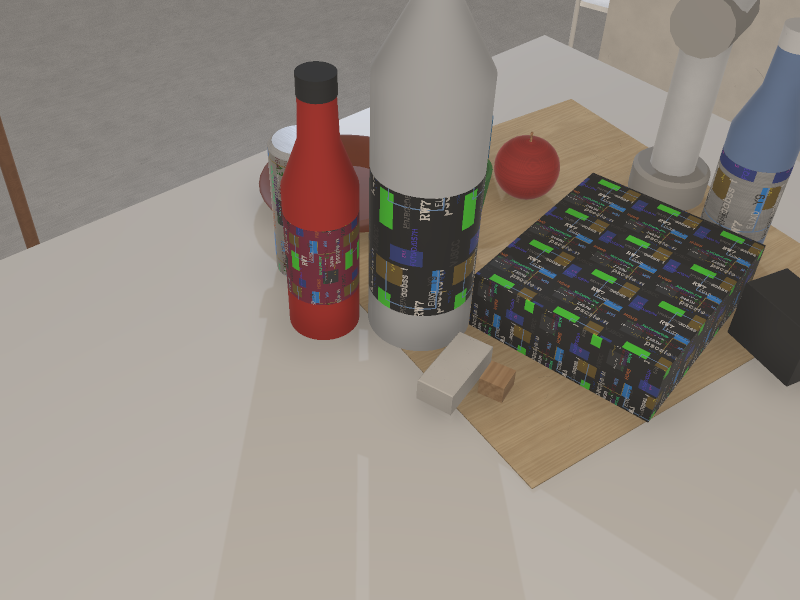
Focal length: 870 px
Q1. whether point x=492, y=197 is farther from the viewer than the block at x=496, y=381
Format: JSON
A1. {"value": true}

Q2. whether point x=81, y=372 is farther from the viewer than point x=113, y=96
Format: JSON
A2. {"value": false}

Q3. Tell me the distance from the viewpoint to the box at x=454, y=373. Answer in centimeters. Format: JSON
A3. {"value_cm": 67.9}

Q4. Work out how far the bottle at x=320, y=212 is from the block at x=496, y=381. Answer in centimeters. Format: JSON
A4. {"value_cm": 18.9}

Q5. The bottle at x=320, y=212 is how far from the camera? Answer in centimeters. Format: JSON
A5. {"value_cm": 64.7}

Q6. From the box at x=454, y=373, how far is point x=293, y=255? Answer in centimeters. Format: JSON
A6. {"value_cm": 15.6}

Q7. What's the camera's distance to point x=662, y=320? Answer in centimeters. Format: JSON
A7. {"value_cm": 67.9}

